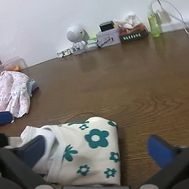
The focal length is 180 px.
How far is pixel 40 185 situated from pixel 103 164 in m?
0.129

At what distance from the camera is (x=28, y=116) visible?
16.81 inches

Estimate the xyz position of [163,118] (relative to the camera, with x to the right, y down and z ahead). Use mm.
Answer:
(102, 36, 252)

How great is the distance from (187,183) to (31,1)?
0.991 m

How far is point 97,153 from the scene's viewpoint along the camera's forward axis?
186 millimetres

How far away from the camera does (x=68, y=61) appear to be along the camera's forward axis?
0.764 meters

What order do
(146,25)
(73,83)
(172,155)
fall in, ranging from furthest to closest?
(146,25), (73,83), (172,155)

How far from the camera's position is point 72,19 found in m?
0.809

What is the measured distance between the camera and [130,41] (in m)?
0.679

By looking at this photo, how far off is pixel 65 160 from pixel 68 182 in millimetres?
24

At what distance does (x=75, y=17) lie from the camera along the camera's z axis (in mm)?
796

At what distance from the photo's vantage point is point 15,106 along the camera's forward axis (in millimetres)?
448

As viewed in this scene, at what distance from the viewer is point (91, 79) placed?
0.486m

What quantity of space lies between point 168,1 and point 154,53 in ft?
1.077

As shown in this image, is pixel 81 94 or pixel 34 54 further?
pixel 34 54

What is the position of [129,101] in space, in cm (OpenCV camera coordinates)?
(6.4, 1.2, 32.7)

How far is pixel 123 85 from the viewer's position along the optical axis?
0.389 m

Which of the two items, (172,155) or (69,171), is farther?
(69,171)

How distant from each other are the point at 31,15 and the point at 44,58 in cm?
25.8

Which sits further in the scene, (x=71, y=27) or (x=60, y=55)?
(x=60, y=55)

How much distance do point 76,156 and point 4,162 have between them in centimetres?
11.8

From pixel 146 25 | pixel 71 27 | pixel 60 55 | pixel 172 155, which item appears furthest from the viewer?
pixel 60 55

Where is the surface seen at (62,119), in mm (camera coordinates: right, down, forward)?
(-64, 49, 358)
